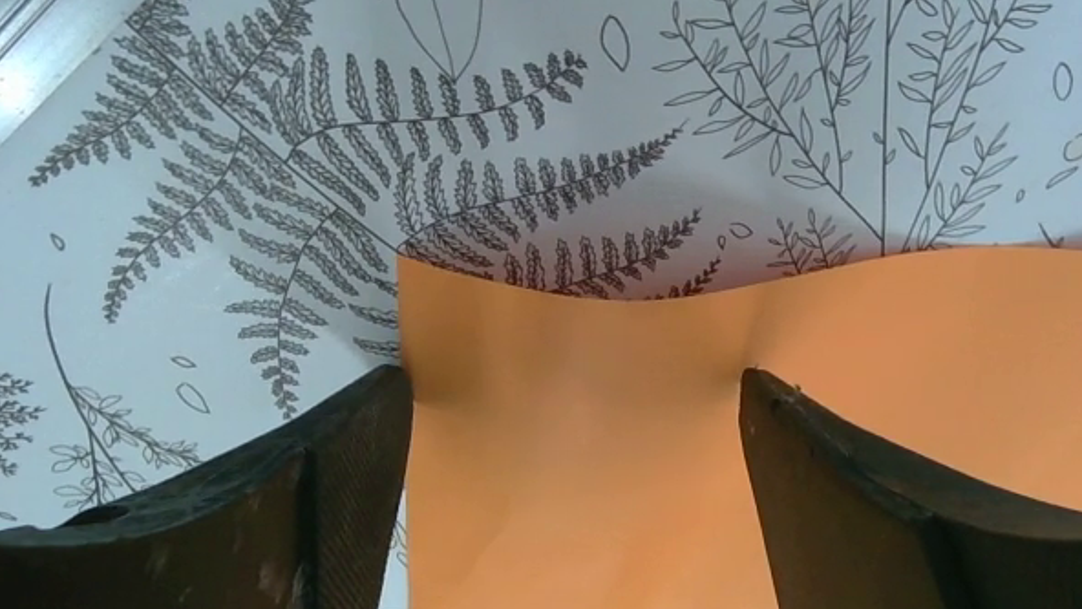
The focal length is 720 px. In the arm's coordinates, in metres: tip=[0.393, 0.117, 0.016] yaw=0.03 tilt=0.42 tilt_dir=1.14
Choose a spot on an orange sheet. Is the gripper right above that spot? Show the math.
Orange sheet: pixel (593, 586)
Where the gripper would land: (569, 368)
Offset right in the image ≈ 0.007 m
Offset up in the image ≈ -0.073 m
Image right, in the arm's axes = (cos(yaw), sin(yaw)) = (cos(0.03), sin(0.03)) = (1.000, 0.030)
Image up, in the arm's axes = (-sin(yaw), cos(yaw)) = (-0.030, 1.000)
Move = offset right × image right + offset up × image up = 0.007 × (1.000, 0.030) + (-0.073) × (-0.030, 1.000) = (0.009, -0.073) m
New position = tip + move = (0.393, 0.117) + (0.009, -0.073) = (0.402, 0.044) m
Distance to move = √(0.009² + (-0.073)²) = 0.074 m
Lined up (within 0.02 m)? 0.074 ≥ 0.02, so no
